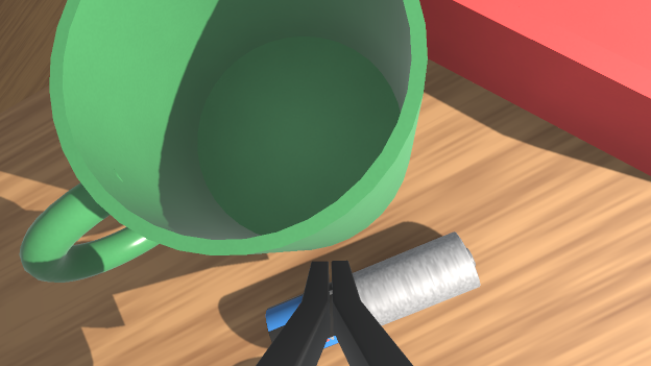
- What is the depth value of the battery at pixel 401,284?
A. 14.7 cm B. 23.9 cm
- A
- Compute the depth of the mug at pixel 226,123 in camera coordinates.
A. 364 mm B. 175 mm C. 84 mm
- B
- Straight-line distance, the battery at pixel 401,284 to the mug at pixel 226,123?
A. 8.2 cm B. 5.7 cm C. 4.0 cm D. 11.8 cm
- A
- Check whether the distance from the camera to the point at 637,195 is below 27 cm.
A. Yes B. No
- A
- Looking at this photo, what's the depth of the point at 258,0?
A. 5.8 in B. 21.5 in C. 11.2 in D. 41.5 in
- A
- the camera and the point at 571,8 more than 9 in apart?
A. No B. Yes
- A
